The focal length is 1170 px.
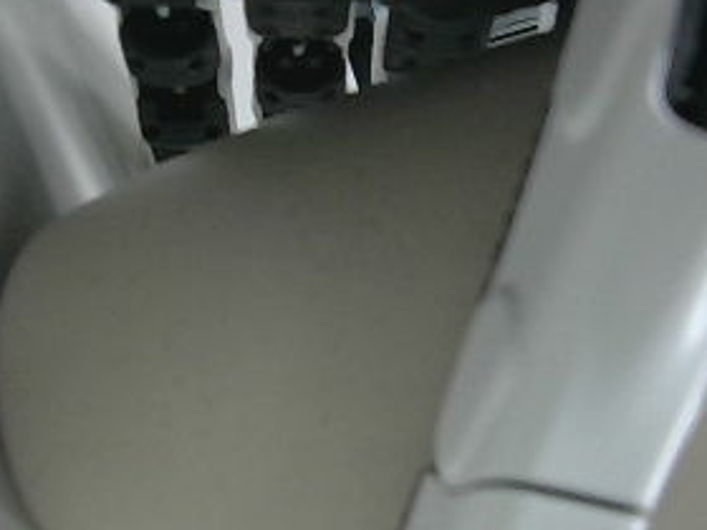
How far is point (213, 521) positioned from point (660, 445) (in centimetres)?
6.2

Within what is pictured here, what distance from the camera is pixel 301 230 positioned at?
4.72 inches

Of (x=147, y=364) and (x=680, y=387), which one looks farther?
(x=147, y=364)

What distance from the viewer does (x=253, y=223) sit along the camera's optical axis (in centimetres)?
12.3

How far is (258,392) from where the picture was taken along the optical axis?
121mm

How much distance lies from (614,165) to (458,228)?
0.121 ft

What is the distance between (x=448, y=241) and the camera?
0.367ft

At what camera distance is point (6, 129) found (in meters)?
0.181

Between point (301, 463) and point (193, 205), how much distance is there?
0.031m

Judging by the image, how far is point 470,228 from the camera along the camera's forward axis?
111 millimetres

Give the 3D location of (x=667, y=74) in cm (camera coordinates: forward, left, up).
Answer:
(7.3, -1.9, 1.2)

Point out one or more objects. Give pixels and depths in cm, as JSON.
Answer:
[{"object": "cup", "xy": [243, 394], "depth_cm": 12.2}]

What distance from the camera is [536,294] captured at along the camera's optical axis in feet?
0.268

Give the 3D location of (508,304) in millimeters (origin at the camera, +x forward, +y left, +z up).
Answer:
(85, -11, -3)

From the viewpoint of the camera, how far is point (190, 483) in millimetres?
129

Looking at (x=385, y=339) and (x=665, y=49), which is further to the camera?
(x=385, y=339)
